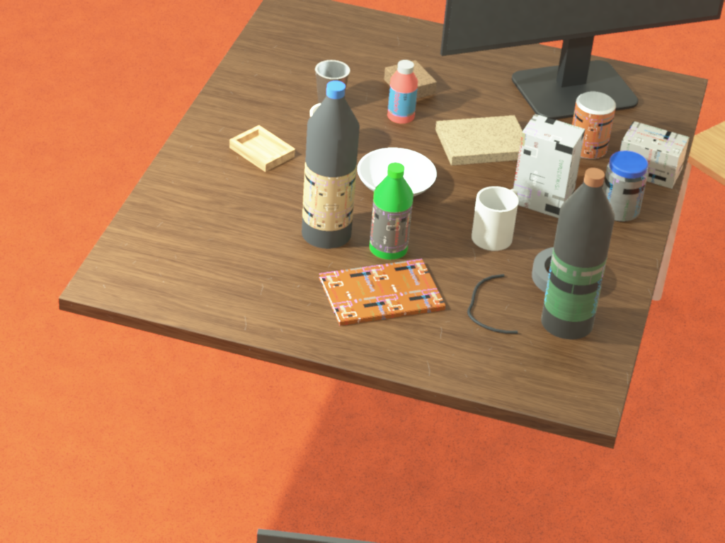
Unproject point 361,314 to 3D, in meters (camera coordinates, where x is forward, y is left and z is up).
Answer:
(2.854, 0.002, -0.071)

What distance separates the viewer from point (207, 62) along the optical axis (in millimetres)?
4978

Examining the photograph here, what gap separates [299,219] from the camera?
120.36 inches

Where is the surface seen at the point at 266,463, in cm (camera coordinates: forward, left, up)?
(375.6, 21.0, -42.1)

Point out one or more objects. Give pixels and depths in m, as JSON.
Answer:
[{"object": "bottle", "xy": [578, 259], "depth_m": 2.746}]

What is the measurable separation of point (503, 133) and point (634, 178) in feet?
1.05

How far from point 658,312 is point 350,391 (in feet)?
2.72

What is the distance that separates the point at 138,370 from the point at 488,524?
0.90 meters

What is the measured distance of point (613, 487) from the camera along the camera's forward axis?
3767 mm

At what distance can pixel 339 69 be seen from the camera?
3314 millimetres

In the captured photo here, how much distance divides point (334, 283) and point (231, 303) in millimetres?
180

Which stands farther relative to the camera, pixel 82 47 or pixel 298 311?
pixel 82 47

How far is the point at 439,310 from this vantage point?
288.8 centimetres

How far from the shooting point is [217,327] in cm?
282.0

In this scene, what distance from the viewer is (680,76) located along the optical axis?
11.500ft

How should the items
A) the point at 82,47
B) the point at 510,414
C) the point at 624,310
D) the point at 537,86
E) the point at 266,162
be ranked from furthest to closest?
the point at 82,47
the point at 537,86
the point at 266,162
the point at 624,310
the point at 510,414

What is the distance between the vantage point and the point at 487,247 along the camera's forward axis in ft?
9.91

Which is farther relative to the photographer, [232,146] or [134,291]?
[232,146]
